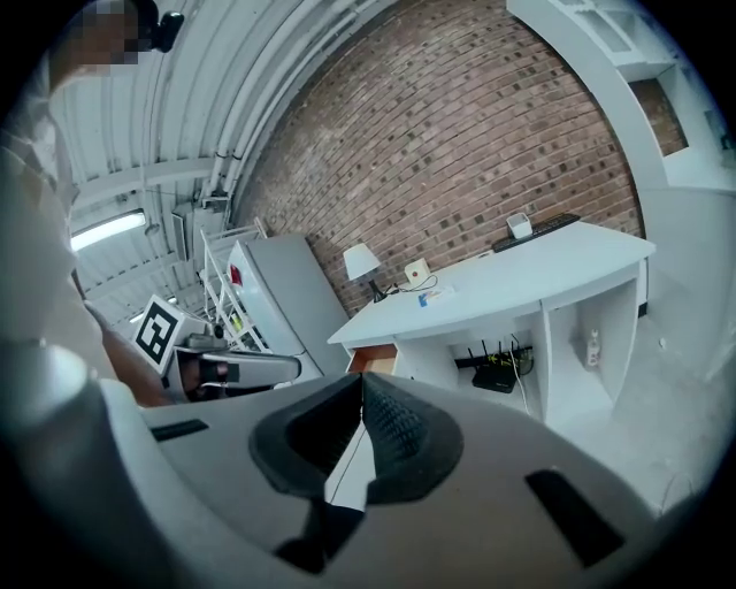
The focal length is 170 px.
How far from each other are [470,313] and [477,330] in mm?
656

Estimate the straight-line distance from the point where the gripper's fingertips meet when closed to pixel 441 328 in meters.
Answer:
0.448

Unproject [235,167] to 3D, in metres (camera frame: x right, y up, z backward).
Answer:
(-1.322, 1.244, -1.288)

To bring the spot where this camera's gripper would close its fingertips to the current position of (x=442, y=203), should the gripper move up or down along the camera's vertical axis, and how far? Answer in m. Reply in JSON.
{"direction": "up", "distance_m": 0.538}

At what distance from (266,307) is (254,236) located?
112.0 cm

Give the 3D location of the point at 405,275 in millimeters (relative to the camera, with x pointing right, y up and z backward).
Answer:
(263, 103, -1155)

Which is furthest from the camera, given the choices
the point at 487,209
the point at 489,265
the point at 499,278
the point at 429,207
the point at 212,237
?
the point at 212,237

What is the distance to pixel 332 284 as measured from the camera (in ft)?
5.068

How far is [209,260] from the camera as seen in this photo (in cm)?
149.5

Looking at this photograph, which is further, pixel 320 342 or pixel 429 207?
pixel 320 342

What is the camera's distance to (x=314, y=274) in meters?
1.380

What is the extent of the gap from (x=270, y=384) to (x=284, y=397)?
0.445 ft

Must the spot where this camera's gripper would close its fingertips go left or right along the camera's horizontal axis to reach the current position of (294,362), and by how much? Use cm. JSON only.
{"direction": "left", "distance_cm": 7.4}

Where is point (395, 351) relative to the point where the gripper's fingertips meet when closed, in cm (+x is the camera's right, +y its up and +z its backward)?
(14.4, -23.7, -69.3)

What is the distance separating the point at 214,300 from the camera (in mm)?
1852

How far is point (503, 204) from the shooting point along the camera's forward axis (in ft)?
2.299

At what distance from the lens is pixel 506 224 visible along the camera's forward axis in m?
0.731

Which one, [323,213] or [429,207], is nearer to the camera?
[429,207]

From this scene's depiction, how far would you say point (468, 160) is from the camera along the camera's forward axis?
27.43 inches

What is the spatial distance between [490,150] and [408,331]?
0.970 m

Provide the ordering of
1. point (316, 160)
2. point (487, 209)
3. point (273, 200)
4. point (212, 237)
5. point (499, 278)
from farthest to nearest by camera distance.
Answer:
point (273, 200)
point (212, 237)
point (316, 160)
point (487, 209)
point (499, 278)

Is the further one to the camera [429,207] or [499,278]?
[429,207]

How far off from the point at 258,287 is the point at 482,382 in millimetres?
1523

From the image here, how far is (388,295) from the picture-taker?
1100 millimetres

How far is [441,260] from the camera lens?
3.259 feet

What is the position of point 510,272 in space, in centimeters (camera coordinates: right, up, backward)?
(47.2, 6.1, -47.7)

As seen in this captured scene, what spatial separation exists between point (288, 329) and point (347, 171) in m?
1.132
